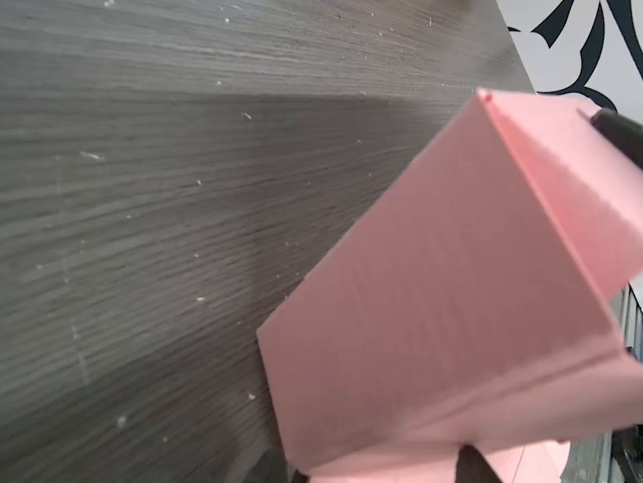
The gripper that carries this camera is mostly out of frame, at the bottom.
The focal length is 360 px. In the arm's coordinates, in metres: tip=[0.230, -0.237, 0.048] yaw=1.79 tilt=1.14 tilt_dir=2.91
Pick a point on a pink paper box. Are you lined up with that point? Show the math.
Pink paper box: at (443, 338)
Going straight down, the gripper lands at: (330, 474)
Gap right in the picture: about -0.012 m, ignoring height (the point only appears right of the landing spot because of the viewpoint)
Gap up in the picture: about 0.022 m
Picture right, in the arm's axes = (cos(yaw), sin(yaw)) = (cos(1.79), sin(1.79)) = (-0.217, 0.976)
Picture up, in the arm's axes = (-sin(yaw), cos(yaw)) = (-0.976, -0.217)
Move = gap right * picture right + gap up * picture up = -0.012 * (-0.217, 0.976) + 0.022 * (-0.976, -0.217) = (-0.019, -0.016) m
New position = tip + move = (0.230, -0.237) + (-0.019, -0.016) = (0.211, -0.253) m
Distance to move = sqrt((-0.019)^2 + (-0.016)^2) = 0.025 m
Lined up (within 0.02 m)? 0.025 >= 0.02, so no
